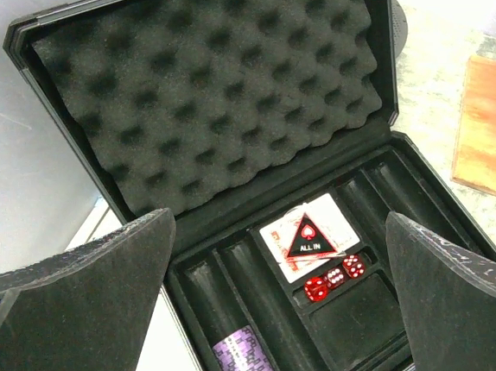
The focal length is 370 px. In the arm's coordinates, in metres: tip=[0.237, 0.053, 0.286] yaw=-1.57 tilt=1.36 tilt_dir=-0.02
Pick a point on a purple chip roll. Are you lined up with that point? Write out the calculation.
Purple chip roll: pixel (244, 363)
Spot straight below the gripper: (259, 309)
Offset right in the picture ~ -0.010 m
Offset up in the picture ~ -0.050 m
Picture right, in the arm's axes = (cos(yaw), sin(yaw)) = (cos(-1.57), sin(-1.57)) = (0.001, -1.000)
Picture up, in the arm's axes = (-sin(yaw), cos(yaw)) = (1.000, 0.001)
Move = offset right * picture right + offset up * picture up = -0.010 * (0.001, -1.000) + (-0.050) * (1.000, 0.001) = (-0.050, 0.010) m
New position = tip + move = (0.237, 0.053) + (-0.050, 0.010) = (0.187, 0.063) m
Distance to move = sqrt((-0.050)**2 + 0.010**2) = 0.051 m
Lined up (within 0.02 m)? 0.051 >= 0.02, so no
